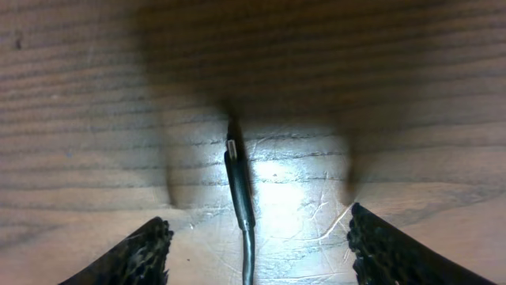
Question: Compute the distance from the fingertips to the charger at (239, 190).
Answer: 1.7 centimeters.

